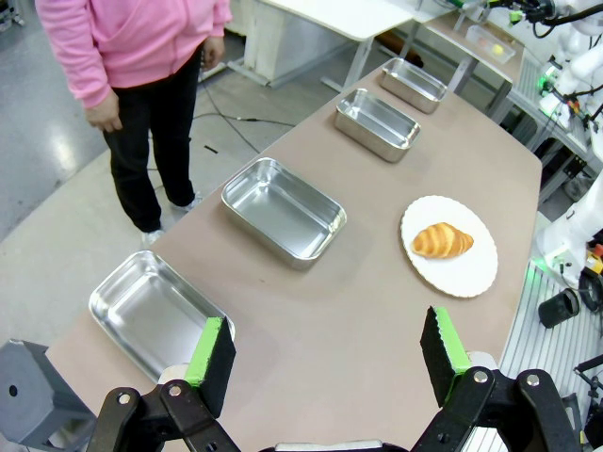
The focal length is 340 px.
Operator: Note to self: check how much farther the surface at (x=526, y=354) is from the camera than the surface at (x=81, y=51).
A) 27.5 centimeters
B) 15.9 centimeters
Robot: B)
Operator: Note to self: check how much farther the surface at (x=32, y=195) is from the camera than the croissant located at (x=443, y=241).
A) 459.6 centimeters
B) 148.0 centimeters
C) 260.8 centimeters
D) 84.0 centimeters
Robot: D)
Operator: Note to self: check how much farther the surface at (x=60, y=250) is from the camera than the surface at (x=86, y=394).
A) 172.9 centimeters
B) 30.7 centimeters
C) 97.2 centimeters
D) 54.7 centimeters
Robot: C)
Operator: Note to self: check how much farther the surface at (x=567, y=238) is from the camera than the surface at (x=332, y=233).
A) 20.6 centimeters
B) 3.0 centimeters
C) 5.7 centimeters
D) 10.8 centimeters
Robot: A)
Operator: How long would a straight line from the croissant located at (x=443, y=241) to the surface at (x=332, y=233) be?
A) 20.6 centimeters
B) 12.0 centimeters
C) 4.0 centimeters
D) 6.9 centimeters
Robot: A)
